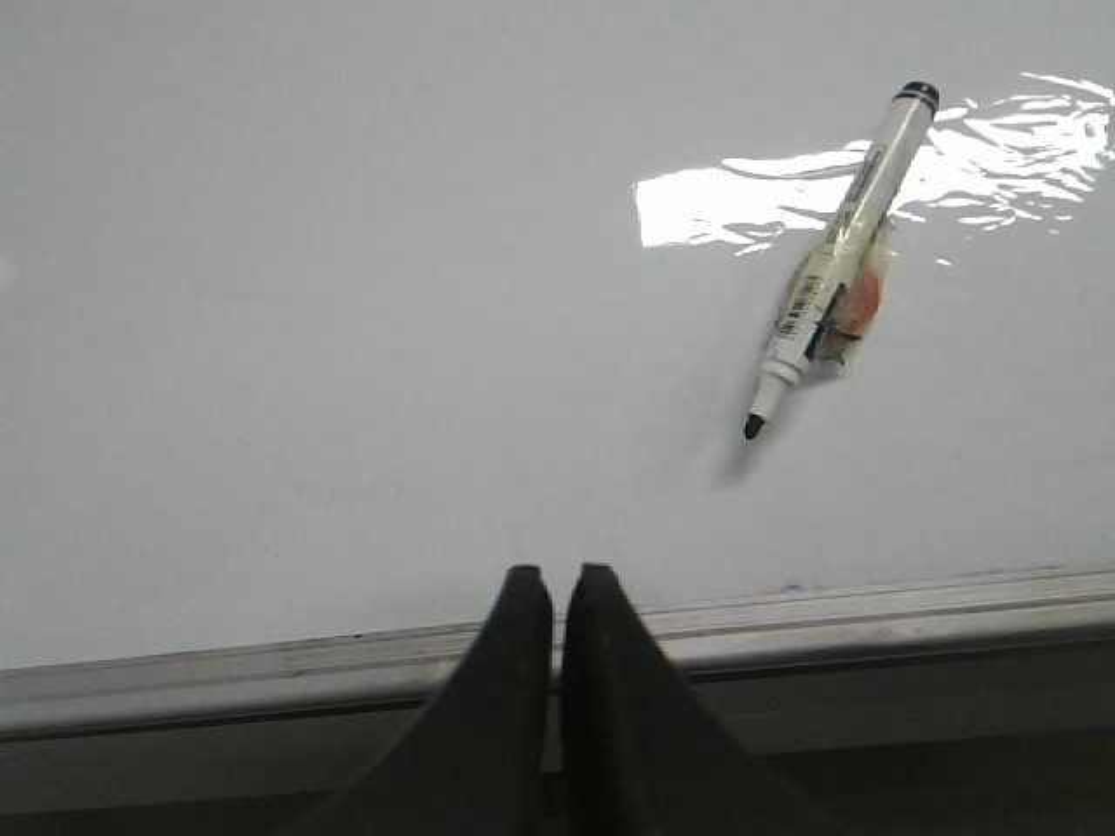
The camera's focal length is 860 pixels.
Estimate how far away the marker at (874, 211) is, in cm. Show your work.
Physical span ≈ 12.8 cm
Endpoints: (771, 419), (936, 88)
Span in pixels = √((936 − 771)² + (419 − 88)²) = 370 px
Depth = focal length × physical span / span in pixels = 860 × 12.8 / 370 = 29.8 cm
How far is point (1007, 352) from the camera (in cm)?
29.2
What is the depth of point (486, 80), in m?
0.339
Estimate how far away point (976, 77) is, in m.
0.322
